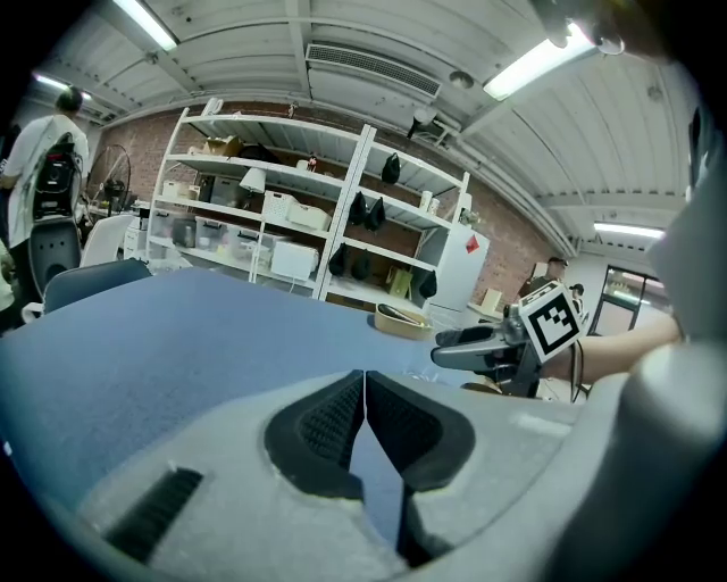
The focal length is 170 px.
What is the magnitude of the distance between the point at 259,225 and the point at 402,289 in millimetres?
1689

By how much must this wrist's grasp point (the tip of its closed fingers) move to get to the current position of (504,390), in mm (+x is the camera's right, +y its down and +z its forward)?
(184, 86, 63)

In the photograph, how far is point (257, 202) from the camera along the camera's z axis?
4.388 ft

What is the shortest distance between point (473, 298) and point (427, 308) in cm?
143.8

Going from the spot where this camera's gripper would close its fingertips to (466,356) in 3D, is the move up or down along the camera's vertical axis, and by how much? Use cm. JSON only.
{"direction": "down", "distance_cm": 3.0}

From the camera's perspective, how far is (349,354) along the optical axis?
0.315m

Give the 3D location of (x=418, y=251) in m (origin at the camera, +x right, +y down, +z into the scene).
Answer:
(0.683, -0.450, 2.040)

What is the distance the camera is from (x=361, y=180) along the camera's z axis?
5.898 ft

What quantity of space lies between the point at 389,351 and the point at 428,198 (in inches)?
58.39

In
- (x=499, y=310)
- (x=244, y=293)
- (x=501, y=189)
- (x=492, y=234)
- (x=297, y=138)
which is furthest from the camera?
(x=499, y=310)

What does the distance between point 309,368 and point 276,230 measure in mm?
1893

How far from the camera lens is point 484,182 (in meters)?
1.978

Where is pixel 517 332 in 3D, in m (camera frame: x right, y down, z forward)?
(0.191, 0.055, 0.168)

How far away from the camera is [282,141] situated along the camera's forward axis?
1.359 meters

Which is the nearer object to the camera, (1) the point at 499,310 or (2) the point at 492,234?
(2) the point at 492,234

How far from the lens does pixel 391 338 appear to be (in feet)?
1.421

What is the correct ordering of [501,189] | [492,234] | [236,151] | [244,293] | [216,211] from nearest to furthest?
1. [244,293]
2. [236,151]
3. [216,211]
4. [501,189]
5. [492,234]

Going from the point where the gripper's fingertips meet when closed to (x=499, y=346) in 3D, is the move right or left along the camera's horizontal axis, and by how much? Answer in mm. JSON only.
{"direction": "right", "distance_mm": 153}

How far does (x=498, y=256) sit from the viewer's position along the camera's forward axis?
93.07 inches

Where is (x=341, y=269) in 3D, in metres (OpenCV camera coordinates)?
(-0.174, -0.144, 1.341)

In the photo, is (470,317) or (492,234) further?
(492,234)

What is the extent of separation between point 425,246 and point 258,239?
5.571ft

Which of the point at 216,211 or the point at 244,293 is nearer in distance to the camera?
the point at 244,293

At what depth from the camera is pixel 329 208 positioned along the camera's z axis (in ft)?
6.005

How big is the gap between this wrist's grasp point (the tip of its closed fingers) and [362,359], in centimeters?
21.8

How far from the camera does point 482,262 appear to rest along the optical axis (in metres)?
1.619

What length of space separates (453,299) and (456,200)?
54.38 inches
